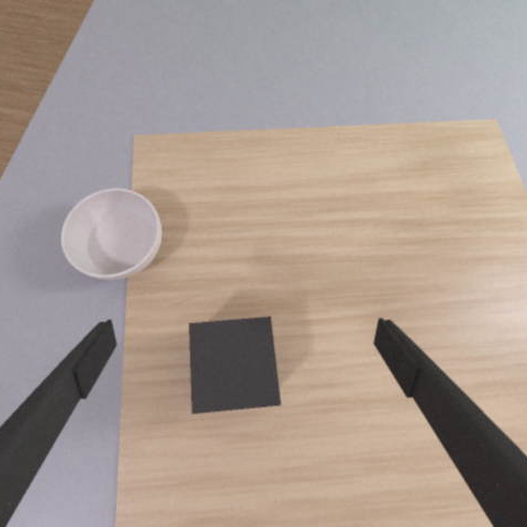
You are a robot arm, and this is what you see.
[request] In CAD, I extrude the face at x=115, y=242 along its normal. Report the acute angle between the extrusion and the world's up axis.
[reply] 0 deg
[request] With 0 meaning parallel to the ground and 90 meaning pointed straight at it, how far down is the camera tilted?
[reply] 71 deg
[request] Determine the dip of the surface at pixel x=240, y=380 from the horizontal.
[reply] 0 deg
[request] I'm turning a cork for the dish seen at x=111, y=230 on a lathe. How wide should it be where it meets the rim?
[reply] 6.2 centimetres
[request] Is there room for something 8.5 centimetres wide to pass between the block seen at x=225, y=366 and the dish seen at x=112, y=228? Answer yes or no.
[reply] no
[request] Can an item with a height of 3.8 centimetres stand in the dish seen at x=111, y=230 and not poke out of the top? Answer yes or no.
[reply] no
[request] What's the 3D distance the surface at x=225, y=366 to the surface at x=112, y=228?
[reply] 13.6 centimetres
